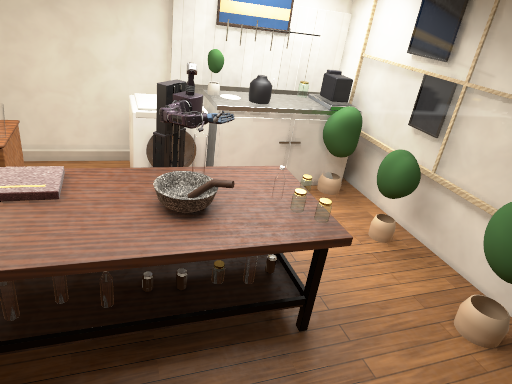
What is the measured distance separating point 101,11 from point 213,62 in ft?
3.974

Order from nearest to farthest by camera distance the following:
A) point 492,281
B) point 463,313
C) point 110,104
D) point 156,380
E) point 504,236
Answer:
point 156,380, point 504,236, point 463,313, point 492,281, point 110,104

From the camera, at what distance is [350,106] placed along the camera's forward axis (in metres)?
4.039

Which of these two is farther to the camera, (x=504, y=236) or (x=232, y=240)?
(x=504, y=236)

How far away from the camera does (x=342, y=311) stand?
2676 mm

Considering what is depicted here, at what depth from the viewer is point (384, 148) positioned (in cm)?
401.6

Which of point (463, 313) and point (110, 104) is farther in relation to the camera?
point (110, 104)

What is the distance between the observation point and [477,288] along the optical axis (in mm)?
3131

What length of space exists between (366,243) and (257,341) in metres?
1.638

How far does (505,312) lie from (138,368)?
2.432 m

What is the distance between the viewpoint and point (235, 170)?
2718mm

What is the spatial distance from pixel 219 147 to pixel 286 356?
2239mm

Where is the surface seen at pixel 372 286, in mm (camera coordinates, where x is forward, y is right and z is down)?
(2974, 918, 745)

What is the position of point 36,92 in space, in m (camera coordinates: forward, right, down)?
(3.903, -2.271, -1.029)

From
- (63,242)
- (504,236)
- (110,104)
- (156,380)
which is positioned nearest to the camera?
(63,242)

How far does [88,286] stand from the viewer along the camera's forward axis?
2.266 meters

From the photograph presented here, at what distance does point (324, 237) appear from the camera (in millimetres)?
2065

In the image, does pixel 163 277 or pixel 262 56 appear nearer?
pixel 163 277

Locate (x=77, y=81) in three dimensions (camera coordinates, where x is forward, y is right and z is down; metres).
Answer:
(3.981, -1.884, -1.166)

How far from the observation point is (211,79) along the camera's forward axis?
436.8cm

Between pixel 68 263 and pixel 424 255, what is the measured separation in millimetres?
3024

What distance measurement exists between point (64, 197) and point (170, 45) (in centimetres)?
261.7

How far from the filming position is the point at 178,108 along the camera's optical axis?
2.417 meters
